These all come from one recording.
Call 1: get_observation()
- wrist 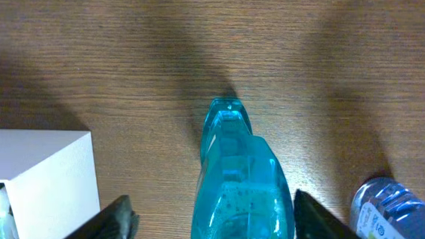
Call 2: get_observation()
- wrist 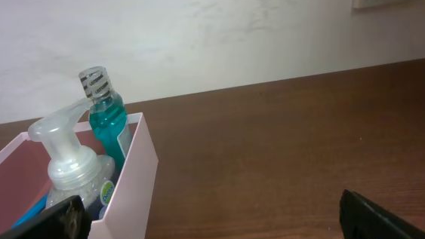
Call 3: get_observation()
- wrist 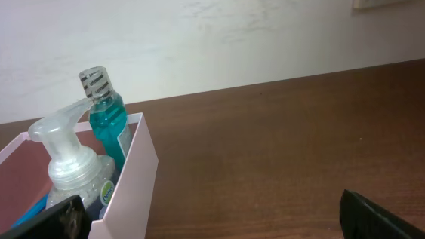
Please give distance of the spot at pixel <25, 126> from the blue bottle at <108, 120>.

It comes to 0.465 metres.

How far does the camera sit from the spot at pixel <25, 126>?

The depth is 0.592 metres.

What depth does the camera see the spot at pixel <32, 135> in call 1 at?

The spot at pixel <32, 135> in call 1 sits about 0.199 metres away.

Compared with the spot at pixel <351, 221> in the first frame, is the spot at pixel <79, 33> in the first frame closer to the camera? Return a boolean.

True

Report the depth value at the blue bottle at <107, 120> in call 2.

It's roughly 0.283 metres from the lens.

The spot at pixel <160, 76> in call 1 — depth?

The depth is 0.203 metres.

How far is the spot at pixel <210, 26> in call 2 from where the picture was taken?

Close to 0.554 metres.

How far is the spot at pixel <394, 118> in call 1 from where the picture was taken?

The spot at pixel <394, 118> in call 1 sits about 0.212 metres away.

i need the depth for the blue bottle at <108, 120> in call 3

That's 0.283 metres.

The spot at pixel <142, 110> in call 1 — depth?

It's about 0.210 metres away.

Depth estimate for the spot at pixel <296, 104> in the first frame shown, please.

0.209 metres, roughly.

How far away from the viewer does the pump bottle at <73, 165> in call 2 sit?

I'd estimate 0.210 metres.

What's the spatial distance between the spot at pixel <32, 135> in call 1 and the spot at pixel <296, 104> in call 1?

It comes to 0.225 metres.

